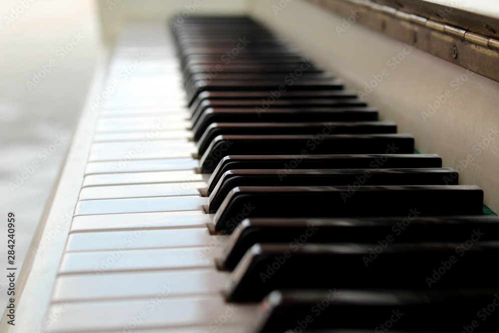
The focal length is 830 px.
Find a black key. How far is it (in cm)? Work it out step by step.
Location: (347, 201)
Opposite edges: (217, 211), (482, 197)
Span in pixels = √((482 − 217)² + (211 − 197)²) = 265 px
Actual span ≈ 9.0 cm
Depth = focal length × actual span ÷ span in pixels = 830 × 9.0 ÷ 265 = 28.2 cm
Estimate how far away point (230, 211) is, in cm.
28.1
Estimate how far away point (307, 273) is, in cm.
24.4
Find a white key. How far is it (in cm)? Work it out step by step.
Location: (137, 284)
Opposite edges: (54, 289), (226, 280)
Span in pixels = √((226 − 54)² + (289 − 280)²) = 172 px
Actual span ≈ 5.2 cm
Depth = focal length × actual span ÷ span in pixels = 830 × 5.2 ÷ 172 = 25.1 cm
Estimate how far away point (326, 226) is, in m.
0.260
